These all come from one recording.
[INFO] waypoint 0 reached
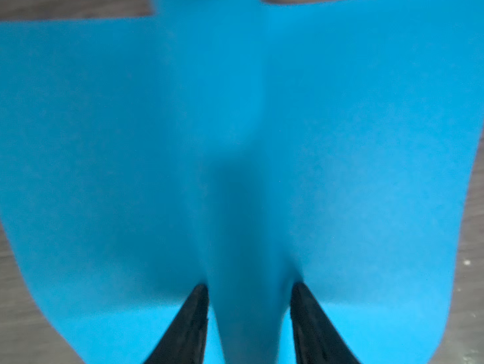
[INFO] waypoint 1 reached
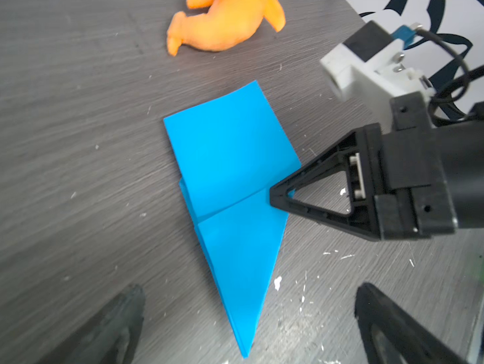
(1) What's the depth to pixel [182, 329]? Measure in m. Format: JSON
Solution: {"value_m": 0.172}
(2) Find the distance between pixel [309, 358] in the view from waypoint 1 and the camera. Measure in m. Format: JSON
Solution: {"value_m": 0.194}
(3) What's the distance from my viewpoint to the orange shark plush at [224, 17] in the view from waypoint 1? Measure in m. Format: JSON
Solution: {"value_m": 0.254}
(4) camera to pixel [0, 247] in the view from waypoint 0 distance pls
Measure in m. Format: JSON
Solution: {"value_m": 0.088}
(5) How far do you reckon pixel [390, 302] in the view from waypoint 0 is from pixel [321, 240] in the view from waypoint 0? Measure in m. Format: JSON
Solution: {"value_m": 0.045}
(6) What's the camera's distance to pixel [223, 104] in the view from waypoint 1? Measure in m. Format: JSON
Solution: {"value_m": 0.230}
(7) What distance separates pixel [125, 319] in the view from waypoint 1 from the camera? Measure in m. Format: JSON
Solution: {"value_m": 0.086}
